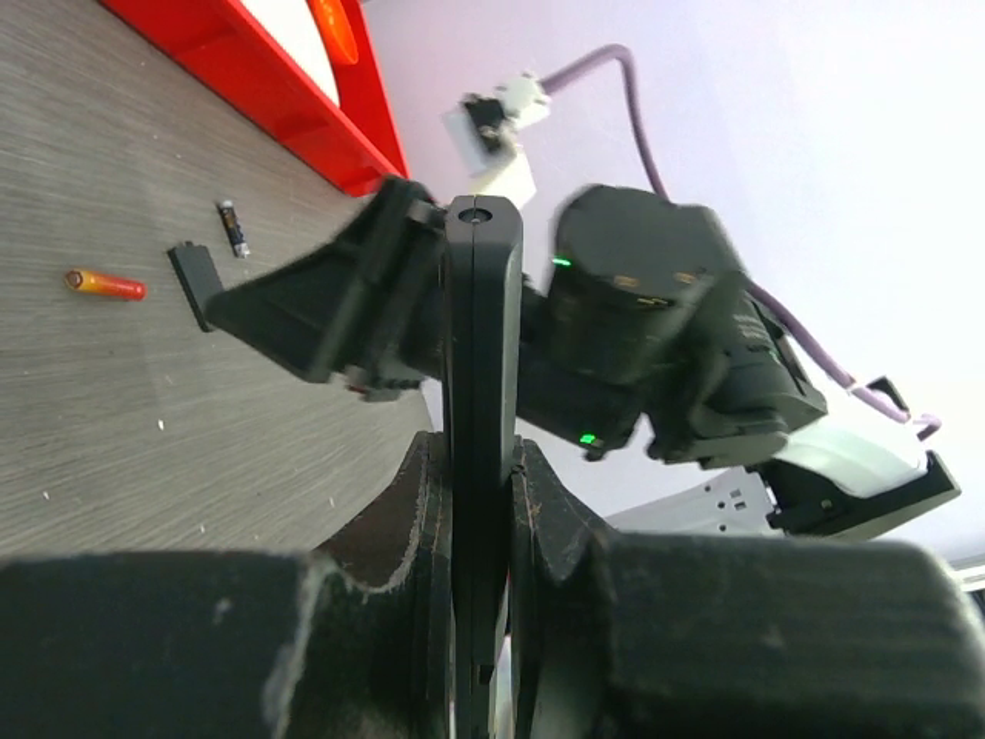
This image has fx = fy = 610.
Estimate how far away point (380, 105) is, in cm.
76.6
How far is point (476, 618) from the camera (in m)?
0.130
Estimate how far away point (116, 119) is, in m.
0.363
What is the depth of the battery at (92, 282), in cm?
29.8
